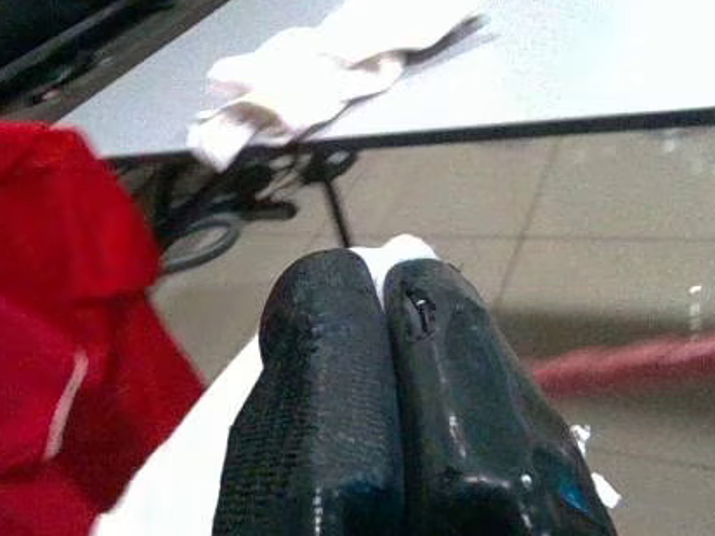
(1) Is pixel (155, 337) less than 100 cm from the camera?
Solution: Yes.
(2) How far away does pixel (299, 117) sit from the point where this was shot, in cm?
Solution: It's roughly 64 cm from the lens.
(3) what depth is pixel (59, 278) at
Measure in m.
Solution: Maybe 0.72 m.
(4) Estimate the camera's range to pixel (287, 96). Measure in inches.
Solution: Around 26 in.
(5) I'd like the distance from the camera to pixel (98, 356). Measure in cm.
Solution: It's roughly 76 cm from the lens.
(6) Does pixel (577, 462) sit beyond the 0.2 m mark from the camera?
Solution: No.
